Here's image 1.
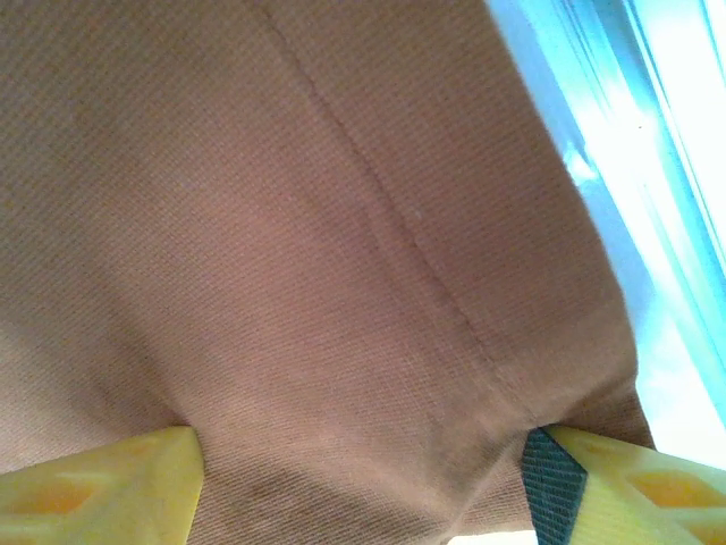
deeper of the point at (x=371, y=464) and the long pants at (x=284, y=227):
The point at (x=371, y=464)
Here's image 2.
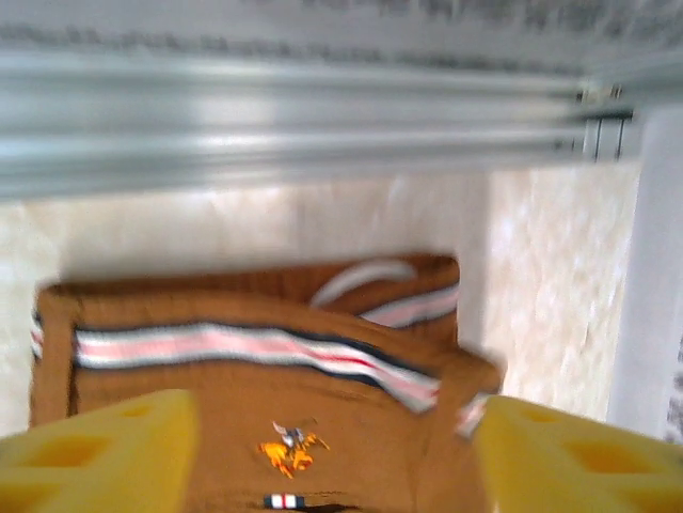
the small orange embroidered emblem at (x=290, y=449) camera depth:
21.3cm
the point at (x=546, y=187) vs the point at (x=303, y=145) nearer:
The point at (x=303, y=145)
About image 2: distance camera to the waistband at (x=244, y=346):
18.1cm
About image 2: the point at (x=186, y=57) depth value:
18.9cm
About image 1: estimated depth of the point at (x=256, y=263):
7.4cm
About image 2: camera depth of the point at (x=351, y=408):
21.5cm
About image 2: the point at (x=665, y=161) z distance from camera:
32.8cm
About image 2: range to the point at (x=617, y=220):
33.7cm
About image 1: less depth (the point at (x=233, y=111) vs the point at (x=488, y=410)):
The point at (x=233, y=111)
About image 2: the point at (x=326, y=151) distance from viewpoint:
21.7cm
